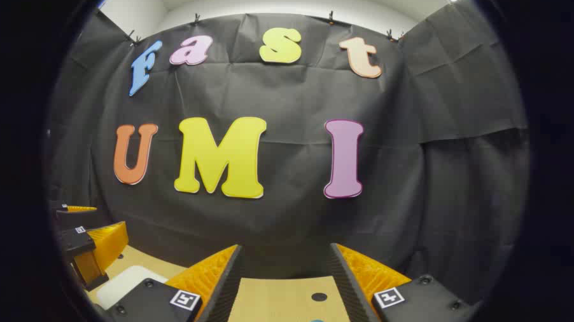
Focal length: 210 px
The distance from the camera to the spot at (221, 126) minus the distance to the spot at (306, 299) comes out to 239 millimeters.
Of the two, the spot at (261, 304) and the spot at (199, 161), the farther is the spot at (199, 161).
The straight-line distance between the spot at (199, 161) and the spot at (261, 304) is 645 millimeters.
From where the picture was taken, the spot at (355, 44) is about 941 millimeters away.
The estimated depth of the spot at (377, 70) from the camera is 925 millimeters.
